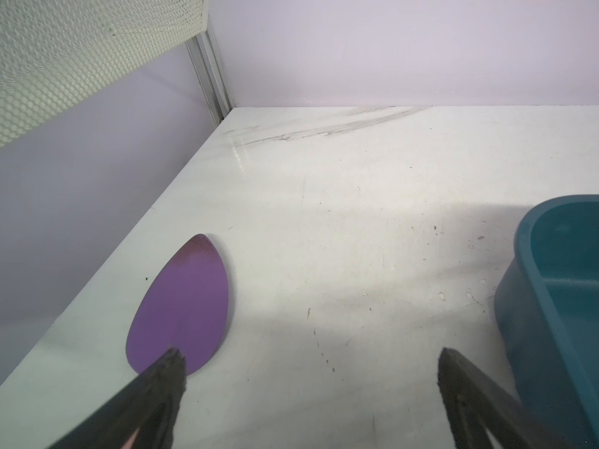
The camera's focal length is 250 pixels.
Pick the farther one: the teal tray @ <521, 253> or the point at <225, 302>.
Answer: the point at <225, 302>
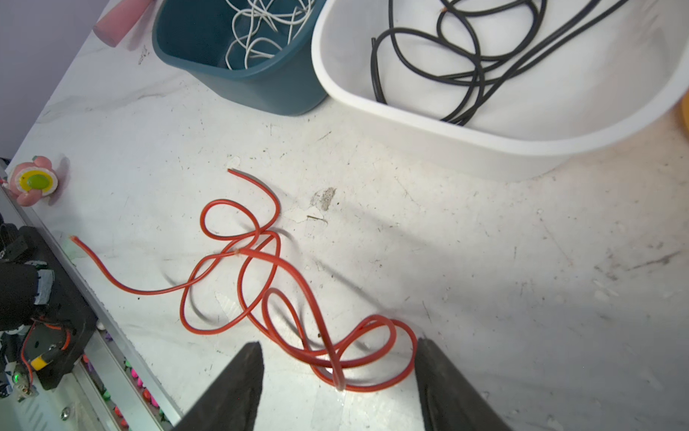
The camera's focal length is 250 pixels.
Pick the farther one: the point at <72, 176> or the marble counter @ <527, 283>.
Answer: the point at <72, 176>
